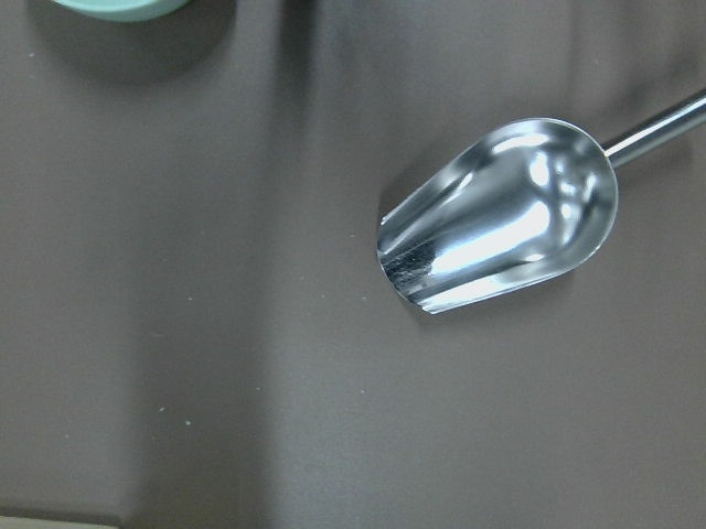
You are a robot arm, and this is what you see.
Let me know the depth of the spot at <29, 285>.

Its depth is about 0.333 m.

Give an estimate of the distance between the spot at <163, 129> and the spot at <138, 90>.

I'd say 0.030 m.

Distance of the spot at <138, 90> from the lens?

The camera is 0.333 m from the spot at <138, 90>.

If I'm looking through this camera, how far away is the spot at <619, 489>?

The depth is 0.354 m.

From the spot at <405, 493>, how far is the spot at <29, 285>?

They're about 0.286 m apart.

